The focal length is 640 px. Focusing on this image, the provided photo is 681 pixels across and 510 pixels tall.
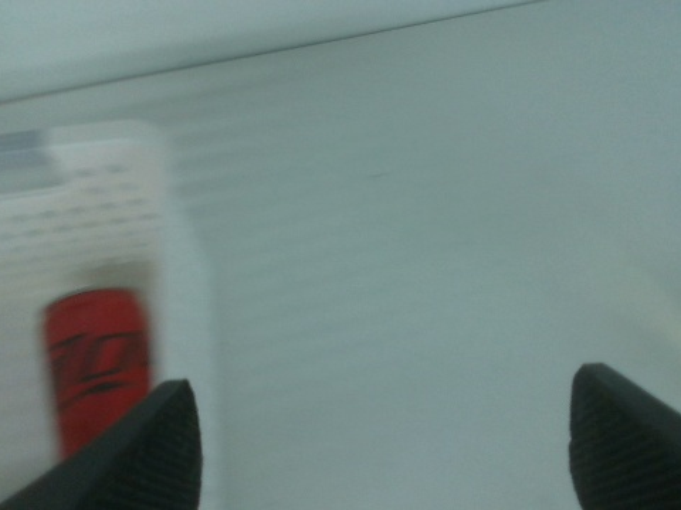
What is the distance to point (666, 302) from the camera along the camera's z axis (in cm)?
39.6

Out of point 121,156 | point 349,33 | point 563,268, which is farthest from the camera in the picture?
point 349,33

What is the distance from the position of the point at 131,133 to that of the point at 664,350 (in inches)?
12.83

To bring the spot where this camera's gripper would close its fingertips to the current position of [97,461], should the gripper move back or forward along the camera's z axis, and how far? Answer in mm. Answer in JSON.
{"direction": "back", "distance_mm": 31}

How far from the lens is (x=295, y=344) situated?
402 mm

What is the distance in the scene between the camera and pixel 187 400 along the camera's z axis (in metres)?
0.111

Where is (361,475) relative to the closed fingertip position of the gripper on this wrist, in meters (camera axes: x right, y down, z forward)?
(0.003, 0.096, 0.252)

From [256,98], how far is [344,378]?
0.215m

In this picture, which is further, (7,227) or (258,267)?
(258,267)

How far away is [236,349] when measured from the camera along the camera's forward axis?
0.403 metres

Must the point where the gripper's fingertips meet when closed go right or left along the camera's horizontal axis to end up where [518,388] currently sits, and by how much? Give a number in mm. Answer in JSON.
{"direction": "right", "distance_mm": 98}

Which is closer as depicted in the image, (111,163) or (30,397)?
(111,163)

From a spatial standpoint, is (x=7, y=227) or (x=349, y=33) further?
(x=349, y=33)

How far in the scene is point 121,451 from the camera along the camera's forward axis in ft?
0.297

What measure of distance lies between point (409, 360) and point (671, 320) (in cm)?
16.4

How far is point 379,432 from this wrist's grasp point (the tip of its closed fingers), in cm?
27.1

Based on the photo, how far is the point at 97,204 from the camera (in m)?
0.357

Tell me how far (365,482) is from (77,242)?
0.720 feet

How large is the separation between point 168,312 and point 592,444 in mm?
194

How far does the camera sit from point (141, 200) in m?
0.357

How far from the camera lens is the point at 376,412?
0.383 m

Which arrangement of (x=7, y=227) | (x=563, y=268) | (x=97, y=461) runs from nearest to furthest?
(x=97, y=461), (x=7, y=227), (x=563, y=268)

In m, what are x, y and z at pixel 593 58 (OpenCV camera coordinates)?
(0.185, -0.143, 0.463)

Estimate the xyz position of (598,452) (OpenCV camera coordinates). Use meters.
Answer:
(0.042, 0.033, 0.105)

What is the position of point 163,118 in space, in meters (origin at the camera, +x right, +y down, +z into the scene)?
(-0.127, -0.099, 0.470)

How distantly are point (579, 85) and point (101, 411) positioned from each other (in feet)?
1.233

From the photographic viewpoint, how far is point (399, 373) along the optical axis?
0.391 metres
